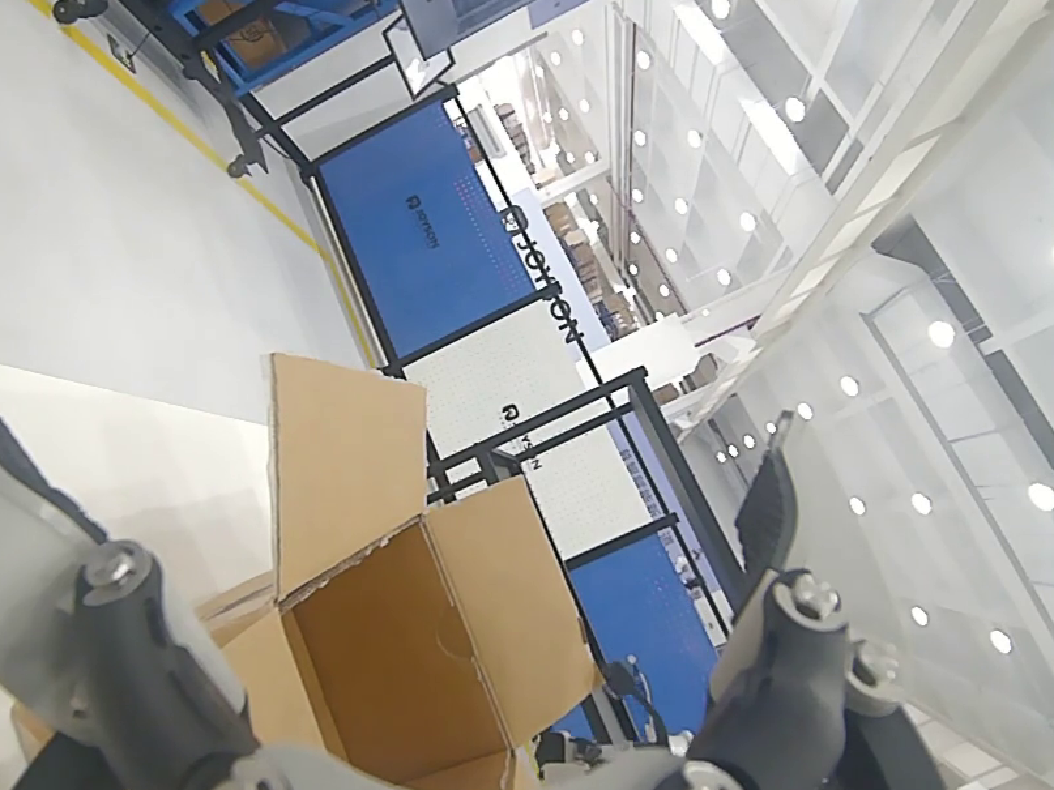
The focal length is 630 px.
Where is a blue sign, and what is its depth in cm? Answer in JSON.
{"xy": [418, 221], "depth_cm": 366.7}
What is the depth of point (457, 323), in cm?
352.3
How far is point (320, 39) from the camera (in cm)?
302.4
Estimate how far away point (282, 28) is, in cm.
296.1
